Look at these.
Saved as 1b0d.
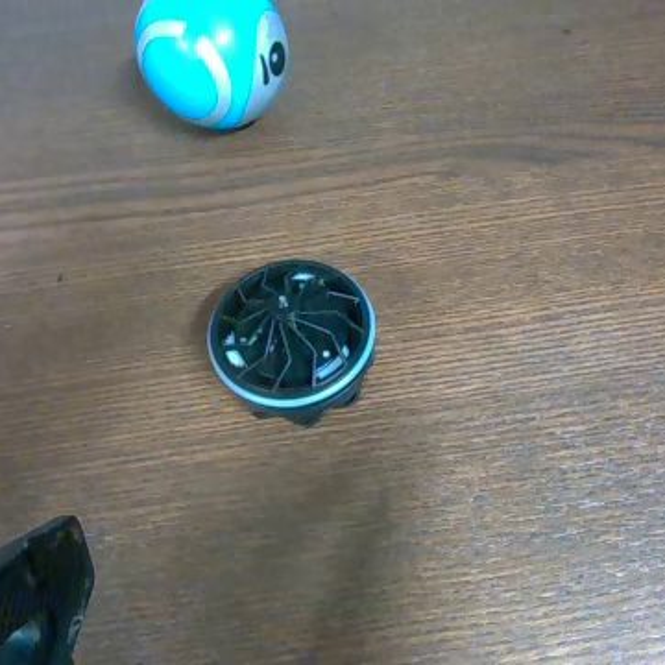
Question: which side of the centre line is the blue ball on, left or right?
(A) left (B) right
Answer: (A)

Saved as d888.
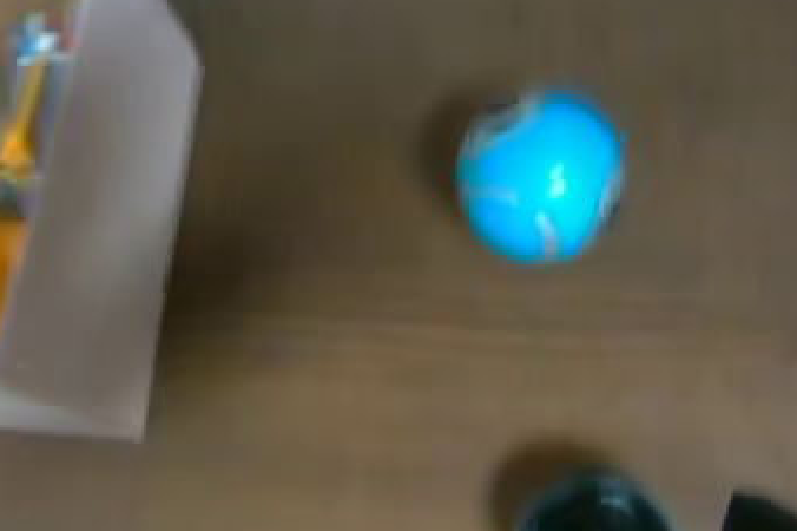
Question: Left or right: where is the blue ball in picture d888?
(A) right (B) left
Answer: (A)

